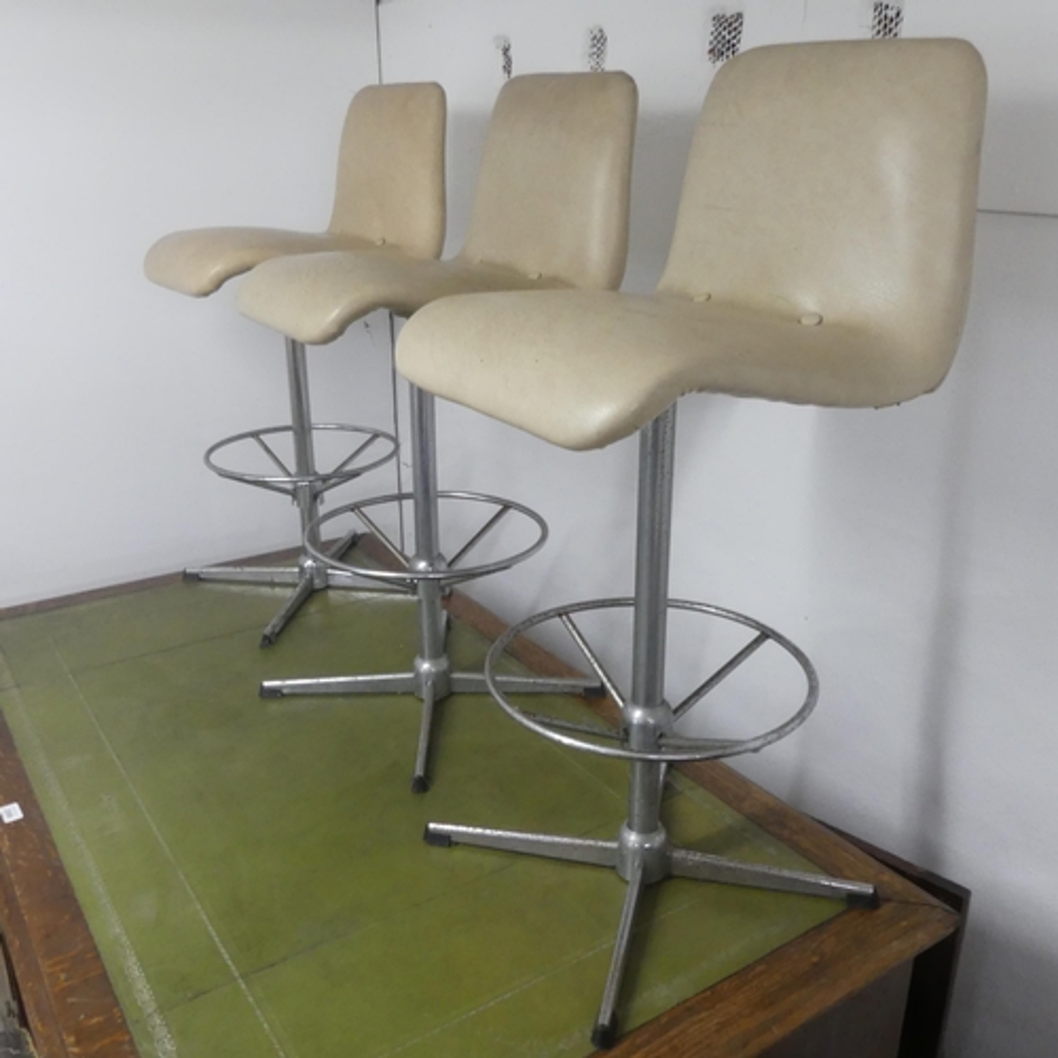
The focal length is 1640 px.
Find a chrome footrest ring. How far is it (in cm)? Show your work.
Position in the image: (667, 743)
Edge pixels: (485, 680), (815, 697)
Size in the image = √((815 − 485)² + (697 − 680)²) = 330 px
Real size ≈ 39.8 cm
Distance = focal length × real size ÷ size in the image = 1640 × 39.8 ÷ 330 = 197.8 cm
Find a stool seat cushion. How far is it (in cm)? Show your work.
Position in the image: (640, 360)
Edge pixels: (398, 356), (940, 377)
Size in the image = √((940 − 398)² + (377 − 356)²) = 542 px
Real size ≈ 53.8 cm
Distance = focal length × real size ÷ size in the image = 1640 × 53.8 ÷ 542 = 162.8 cm
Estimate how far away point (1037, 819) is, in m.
2.085
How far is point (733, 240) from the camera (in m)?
1.878
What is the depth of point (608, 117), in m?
2.089
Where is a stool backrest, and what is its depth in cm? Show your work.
Position in the image: (841, 189)
Edge pixels: (824, 45), (921, 388)
Size in the image = √((921 − 824)² + (388 − 45)²) = 356 px
Real size ≈ 38.6 cm
Distance = focal length × real size ÷ size in the image = 1640 × 38.6 ÷ 356 = 177.8 cm
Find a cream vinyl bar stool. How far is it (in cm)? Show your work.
Position in the image: (737, 320)
Edge pixels: (593, 1040), (872, 41)
Size in the image = √((872 − 593)² + (1040 − 41)²) = 1037 px
Real size ≈ 110.2 cm
Distance = focal length × real size ÷ size in the image = 1640 × 110.2 ÷ 1037 = 174.3 cm
